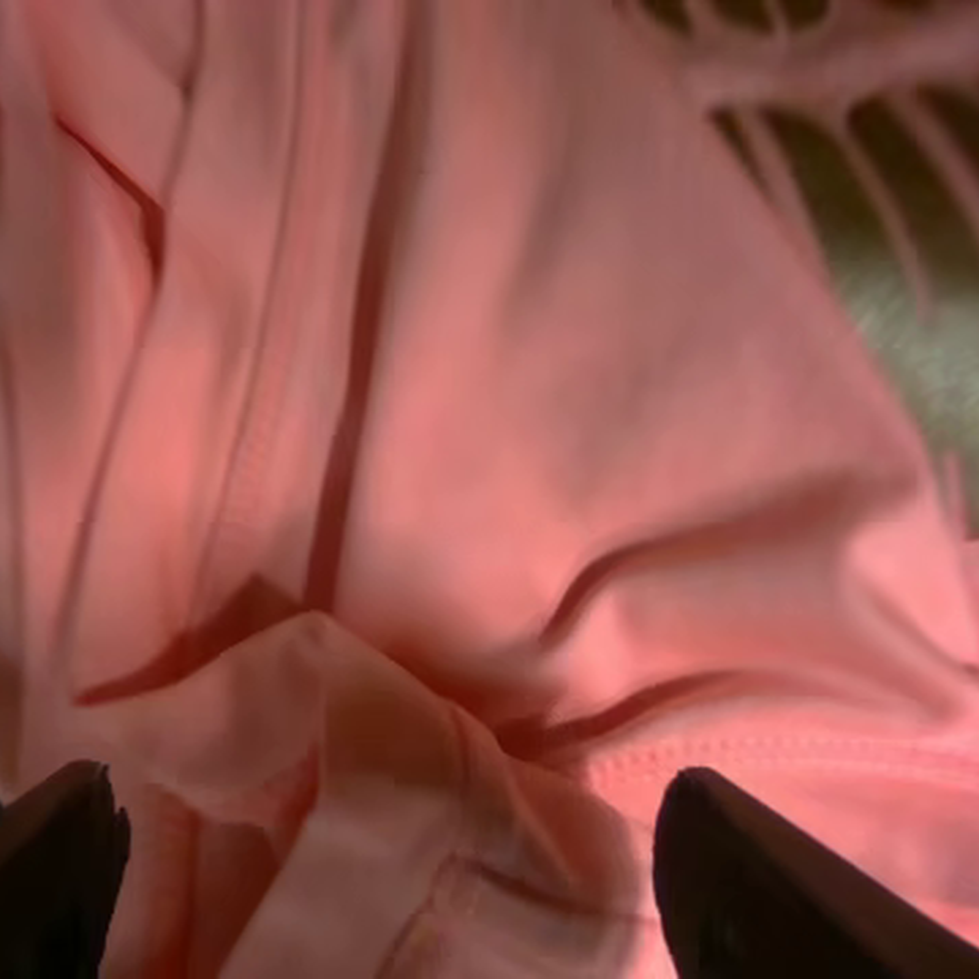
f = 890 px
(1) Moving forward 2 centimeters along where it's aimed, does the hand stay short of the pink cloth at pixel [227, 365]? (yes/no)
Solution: Yes
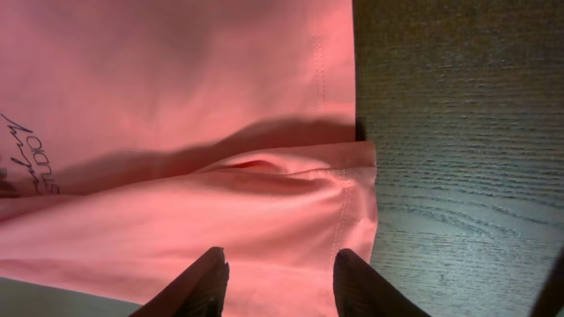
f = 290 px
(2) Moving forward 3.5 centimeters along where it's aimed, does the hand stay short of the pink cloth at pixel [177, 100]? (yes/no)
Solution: Yes
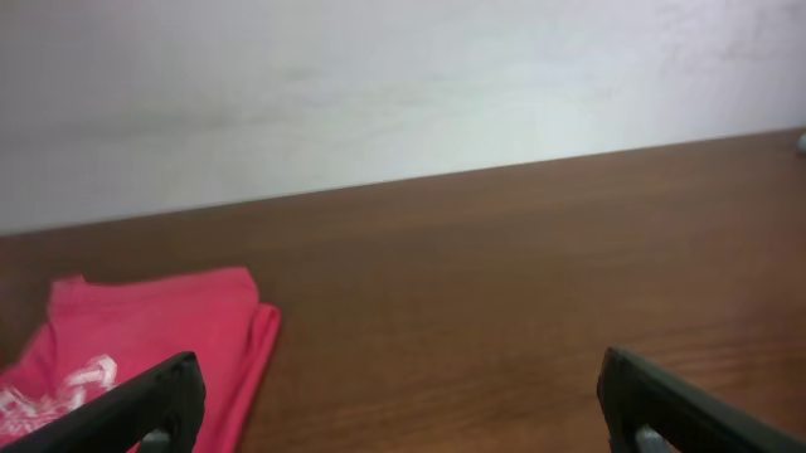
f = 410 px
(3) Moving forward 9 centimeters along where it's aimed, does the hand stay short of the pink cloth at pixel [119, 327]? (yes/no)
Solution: Yes
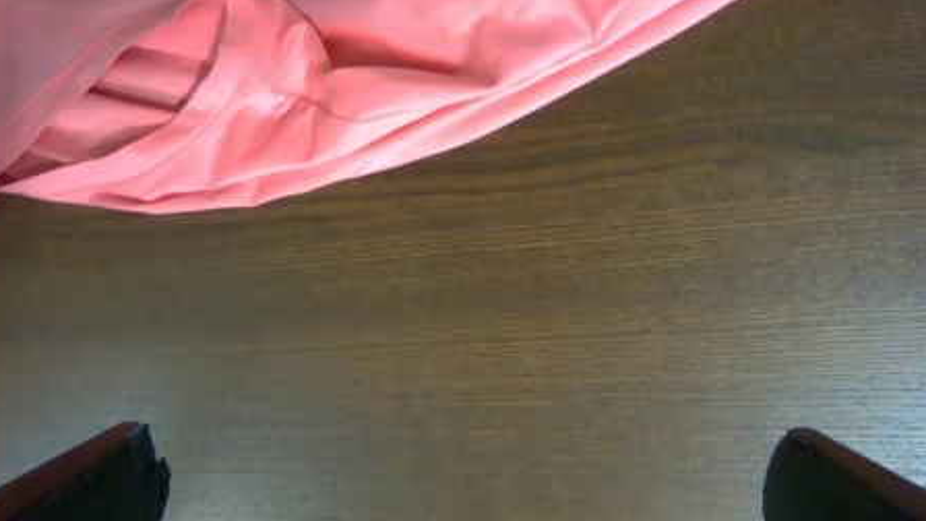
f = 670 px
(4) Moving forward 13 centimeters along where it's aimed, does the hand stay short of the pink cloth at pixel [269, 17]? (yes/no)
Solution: Yes
